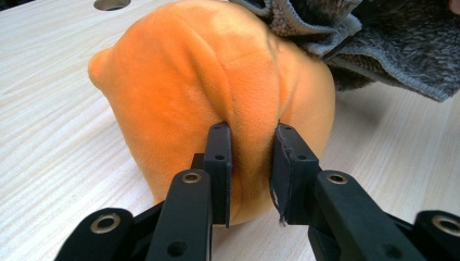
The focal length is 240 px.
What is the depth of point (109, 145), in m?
0.18
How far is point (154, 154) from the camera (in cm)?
11.0
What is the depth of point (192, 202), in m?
0.06
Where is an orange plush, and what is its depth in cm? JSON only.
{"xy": [217, 92], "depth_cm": 9.3}
